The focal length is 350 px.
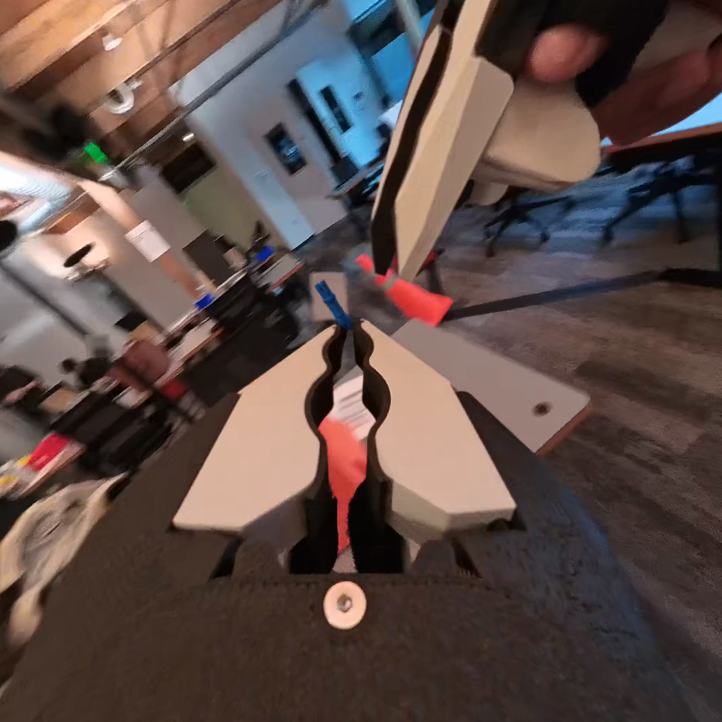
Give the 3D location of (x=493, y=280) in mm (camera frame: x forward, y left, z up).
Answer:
(2525, -938, 583)

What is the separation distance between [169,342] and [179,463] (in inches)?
184.02

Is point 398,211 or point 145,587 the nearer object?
point 145,587

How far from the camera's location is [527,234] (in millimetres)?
2702

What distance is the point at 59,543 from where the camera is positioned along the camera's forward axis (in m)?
1.71

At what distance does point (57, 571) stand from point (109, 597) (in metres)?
2.25

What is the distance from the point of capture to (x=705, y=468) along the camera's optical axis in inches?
44.53

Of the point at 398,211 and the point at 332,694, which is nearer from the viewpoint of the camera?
the point at 332,694

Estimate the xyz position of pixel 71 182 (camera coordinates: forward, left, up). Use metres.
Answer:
(4.130, 3.468, 2.158)

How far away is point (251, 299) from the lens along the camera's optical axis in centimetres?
268.8

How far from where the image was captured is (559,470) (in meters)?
1.36

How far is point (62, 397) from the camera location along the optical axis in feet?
14.10

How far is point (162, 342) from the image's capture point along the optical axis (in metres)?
4.14

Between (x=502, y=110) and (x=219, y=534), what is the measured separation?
0.425 feet

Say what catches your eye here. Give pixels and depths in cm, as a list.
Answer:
- small blue Lego pin (333,305): 14.6 cm

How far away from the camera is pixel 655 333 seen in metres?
1.54

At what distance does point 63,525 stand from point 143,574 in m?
2.40
